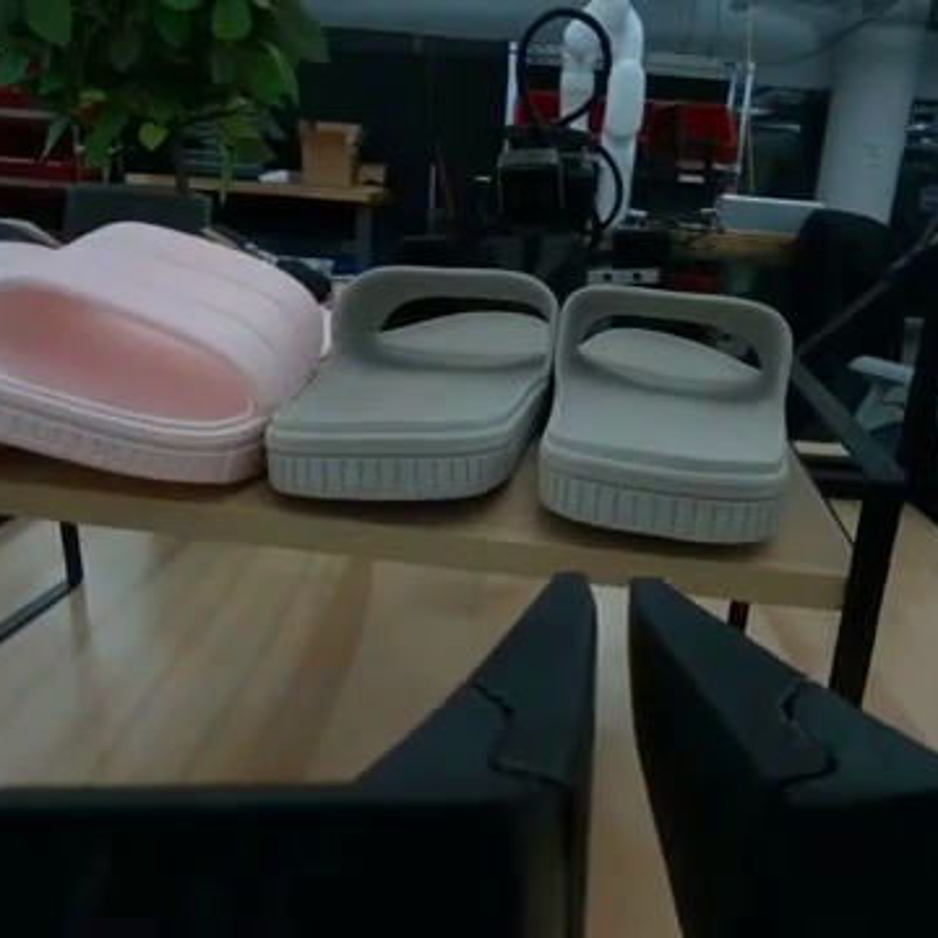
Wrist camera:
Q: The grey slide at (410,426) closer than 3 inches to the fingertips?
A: No
